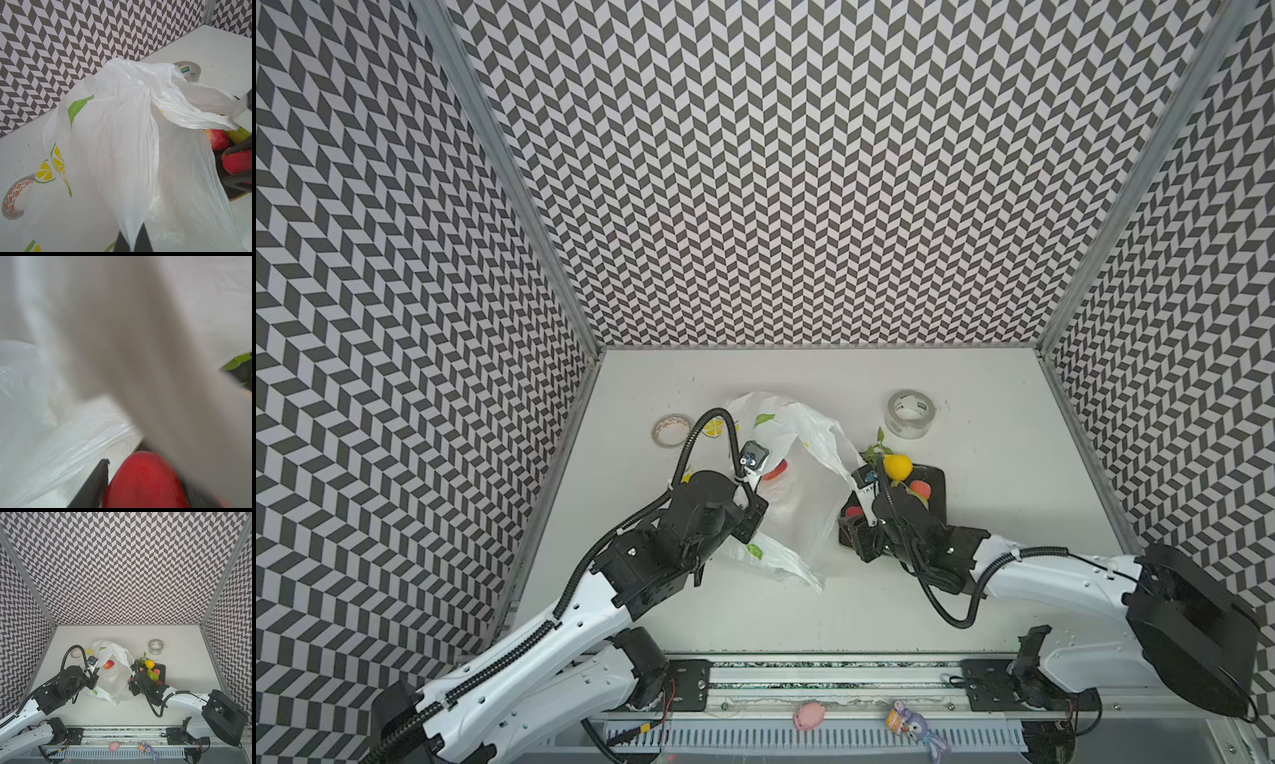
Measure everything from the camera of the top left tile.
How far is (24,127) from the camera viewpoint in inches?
20.05

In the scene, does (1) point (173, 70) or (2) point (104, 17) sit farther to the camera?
(2) point (104, 17)

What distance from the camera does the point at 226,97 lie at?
19.9cm

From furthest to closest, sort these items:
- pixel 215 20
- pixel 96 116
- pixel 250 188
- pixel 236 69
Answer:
pixel 215 20, pixel 236 69, pixel 250 188, pixel 96 116

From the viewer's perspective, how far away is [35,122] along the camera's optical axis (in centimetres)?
51.6

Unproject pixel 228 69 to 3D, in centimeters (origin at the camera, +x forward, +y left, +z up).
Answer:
(49.1, -34.9, 18.1)

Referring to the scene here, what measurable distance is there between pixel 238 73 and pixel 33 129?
71.0 cm

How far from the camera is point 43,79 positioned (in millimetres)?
503

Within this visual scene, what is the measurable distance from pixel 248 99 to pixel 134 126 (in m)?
0.140

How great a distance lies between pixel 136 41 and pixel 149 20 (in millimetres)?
84

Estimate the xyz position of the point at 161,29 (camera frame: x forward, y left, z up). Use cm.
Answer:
(63.6, -15.4, 38.6)

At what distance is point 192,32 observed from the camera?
0.687 meters

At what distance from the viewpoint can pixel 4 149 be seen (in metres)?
0.467

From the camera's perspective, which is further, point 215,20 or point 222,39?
point 215,20

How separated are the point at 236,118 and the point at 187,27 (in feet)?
2.293

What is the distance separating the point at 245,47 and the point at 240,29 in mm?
167

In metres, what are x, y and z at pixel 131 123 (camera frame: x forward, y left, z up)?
(0.116, -0.005, 0.001)

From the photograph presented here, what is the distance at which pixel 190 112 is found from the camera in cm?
18.8

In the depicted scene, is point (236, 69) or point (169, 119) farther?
point (236, 69)

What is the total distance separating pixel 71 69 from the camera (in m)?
0.533

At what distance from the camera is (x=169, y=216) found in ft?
0.847

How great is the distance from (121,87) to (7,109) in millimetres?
516

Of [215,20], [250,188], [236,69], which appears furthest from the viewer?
[215,20]
